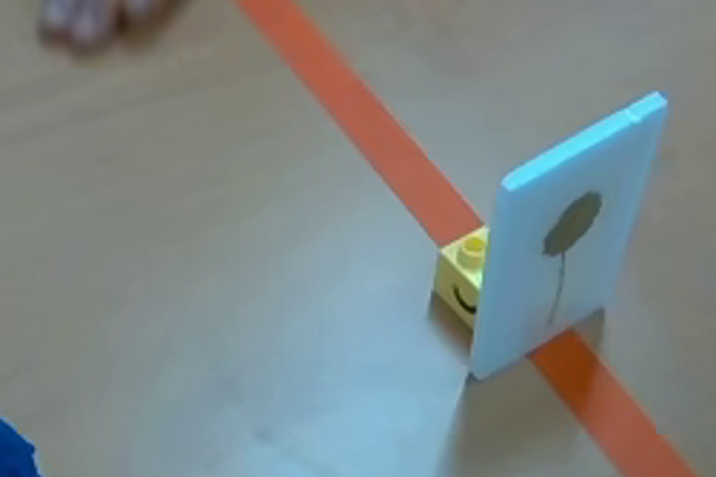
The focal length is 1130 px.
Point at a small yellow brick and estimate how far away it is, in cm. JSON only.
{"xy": [460, 261], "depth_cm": 33.9}
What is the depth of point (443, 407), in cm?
33.1
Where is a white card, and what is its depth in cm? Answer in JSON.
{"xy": [563, 218], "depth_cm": 30.4}
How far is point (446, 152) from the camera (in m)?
0.382
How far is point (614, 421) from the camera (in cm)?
33.4
